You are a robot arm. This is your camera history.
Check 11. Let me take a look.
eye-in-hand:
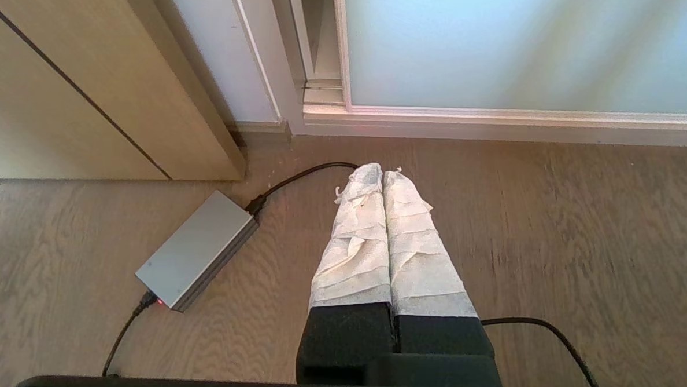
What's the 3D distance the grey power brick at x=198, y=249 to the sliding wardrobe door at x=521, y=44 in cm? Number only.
65.4
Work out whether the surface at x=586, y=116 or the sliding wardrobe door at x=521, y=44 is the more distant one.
surface at x=586, y=116
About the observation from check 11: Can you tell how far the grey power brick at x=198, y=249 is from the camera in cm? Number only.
68.2
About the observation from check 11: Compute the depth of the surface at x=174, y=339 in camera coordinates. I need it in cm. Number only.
68.2
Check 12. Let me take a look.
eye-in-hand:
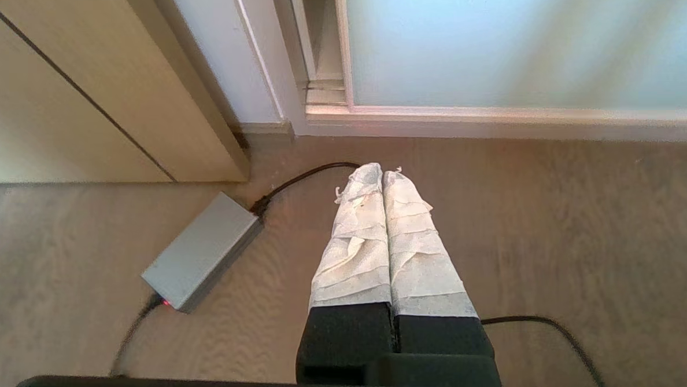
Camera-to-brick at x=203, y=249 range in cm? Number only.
68.8
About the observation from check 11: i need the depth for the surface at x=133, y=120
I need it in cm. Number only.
59.0
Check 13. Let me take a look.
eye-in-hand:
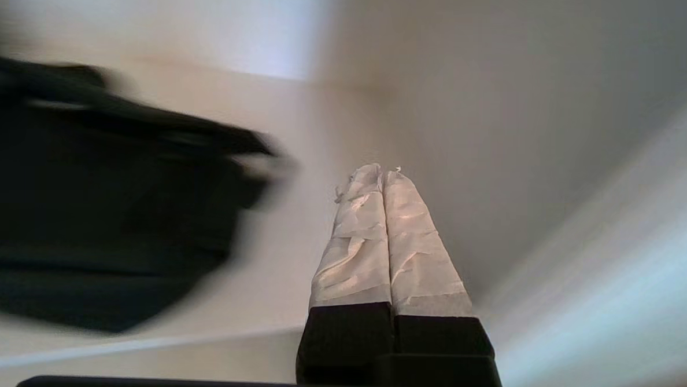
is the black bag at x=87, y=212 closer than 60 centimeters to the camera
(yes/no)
yes
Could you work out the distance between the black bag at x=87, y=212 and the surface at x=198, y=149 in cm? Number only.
13.8
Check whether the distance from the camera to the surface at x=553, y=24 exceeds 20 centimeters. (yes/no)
yes
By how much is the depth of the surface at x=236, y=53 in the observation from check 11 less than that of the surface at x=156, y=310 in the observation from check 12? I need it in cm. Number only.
10.8
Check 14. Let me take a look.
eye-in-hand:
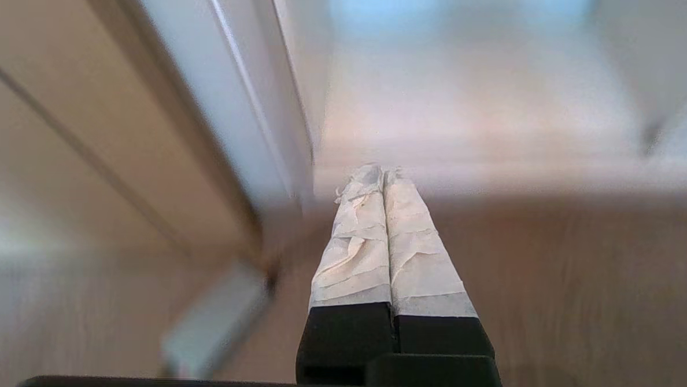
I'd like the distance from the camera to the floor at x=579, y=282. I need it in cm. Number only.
76.5
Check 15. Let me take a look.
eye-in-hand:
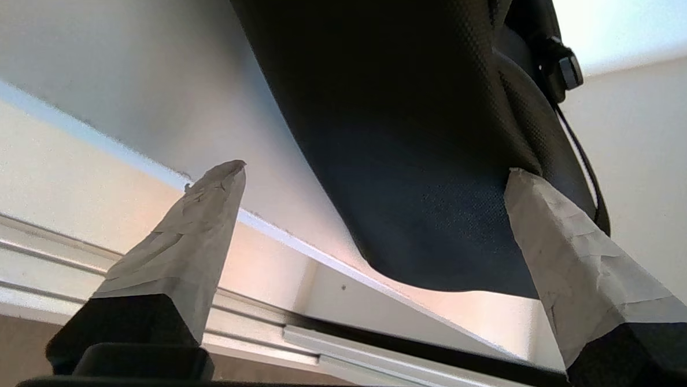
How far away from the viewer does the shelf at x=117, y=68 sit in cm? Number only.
12.2
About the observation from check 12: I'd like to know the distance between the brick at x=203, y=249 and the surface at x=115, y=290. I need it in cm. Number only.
20.8
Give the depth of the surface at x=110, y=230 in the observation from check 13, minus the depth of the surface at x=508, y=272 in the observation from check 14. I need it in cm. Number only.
-49.5
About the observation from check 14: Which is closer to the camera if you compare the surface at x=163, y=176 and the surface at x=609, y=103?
surface at x=163, y=176
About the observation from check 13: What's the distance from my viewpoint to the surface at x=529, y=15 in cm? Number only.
46.0
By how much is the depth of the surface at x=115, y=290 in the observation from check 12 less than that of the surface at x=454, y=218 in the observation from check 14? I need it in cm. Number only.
14.5
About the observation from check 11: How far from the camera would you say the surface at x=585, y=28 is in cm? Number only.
57.2
